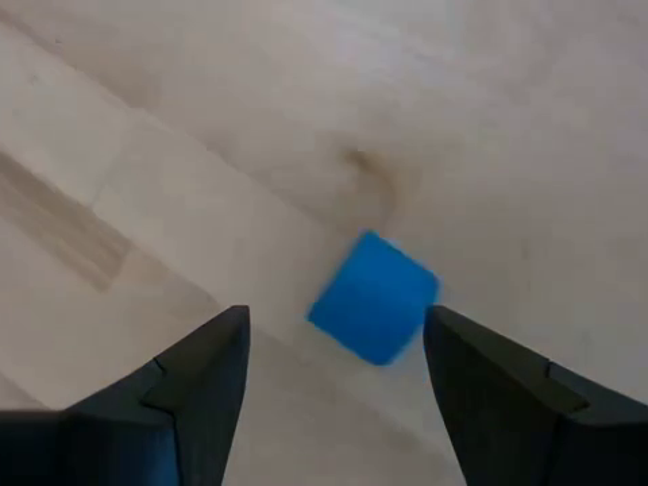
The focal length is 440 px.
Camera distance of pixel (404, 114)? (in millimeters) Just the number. 144
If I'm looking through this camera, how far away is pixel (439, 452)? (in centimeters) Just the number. 16.6
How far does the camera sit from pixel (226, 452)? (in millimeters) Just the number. 84
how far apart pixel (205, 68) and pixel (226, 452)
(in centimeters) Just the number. 12.3
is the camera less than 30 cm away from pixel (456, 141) Yes.
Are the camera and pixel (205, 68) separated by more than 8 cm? Yes.
